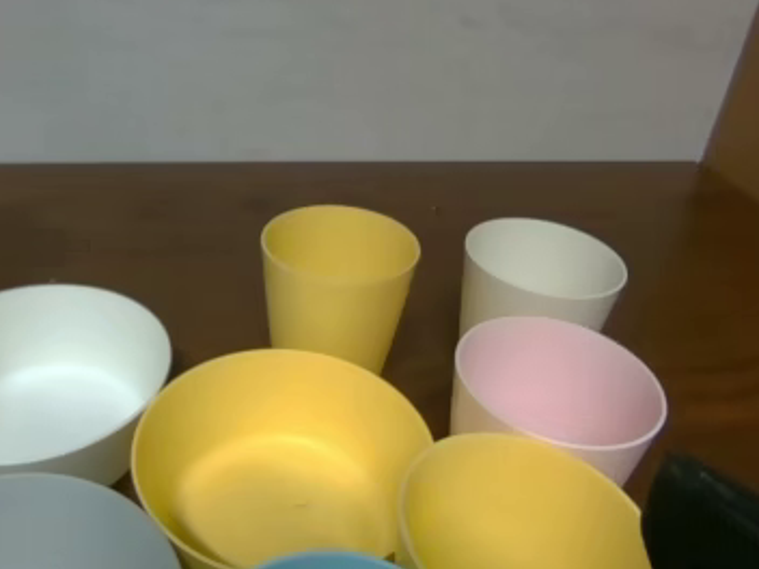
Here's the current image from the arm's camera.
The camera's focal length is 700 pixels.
Operator: Tell me whether the white bowl near 31,376 is left or right of the yellow bowl near 279,436 in the image.
Robot: left
Operator: For the pink cup near 553,382, the stationary target, which direction must the yellow bowl near 279,436 be moved horizontally in the image?
Robot: right
Operator: Does 14cm of forward motion overshoot the pink cup near 553,382, in terms of where the gripper's fingertips end up? Write 1 for yes and 0 for no.
Robot: 0
Operator: Is 50cm of forward travel too little to carry the fingertips to the point where they line up with the white bowl near 31,376? Write 1 for yes and 0 for no.
Robot: 0
